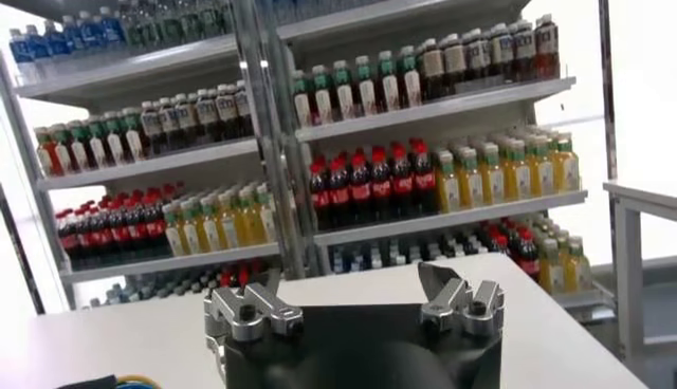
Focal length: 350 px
Checking: how far is pixel x=352, y=111 from pixel x=648, y=82?
[1] 4.16 metres
[2] 1.34 metres
[3] 2.36 metres
2
Give the depth of pixel x=31, y=192 relative to the camera.
[1] 4.06 metres
[2] 2.03 metres
2
How far from the camera would you say pixel x=95, y=358 is?
[1] 0.30 metres
[2] 0.53 metres
2
